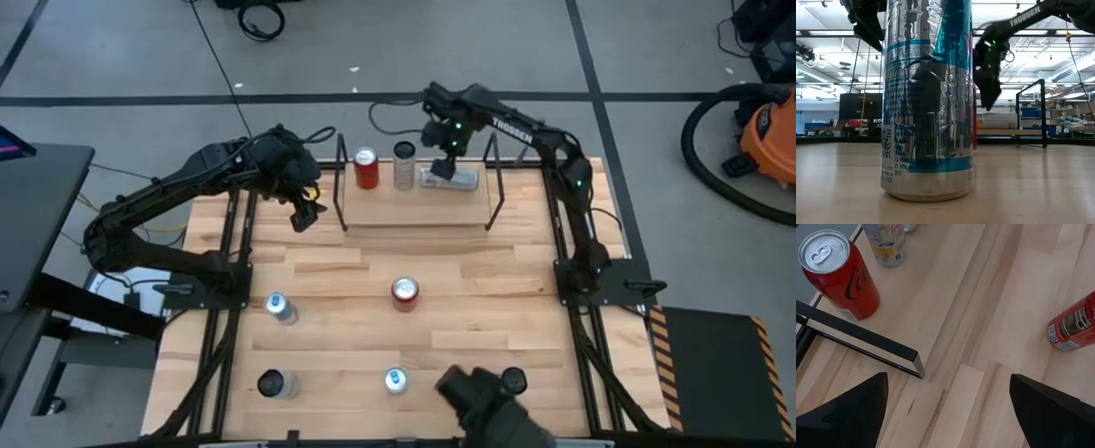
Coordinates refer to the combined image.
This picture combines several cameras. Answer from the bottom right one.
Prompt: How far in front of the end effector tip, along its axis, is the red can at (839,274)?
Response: 14.2 cm

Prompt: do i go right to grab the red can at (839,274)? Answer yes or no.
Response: No

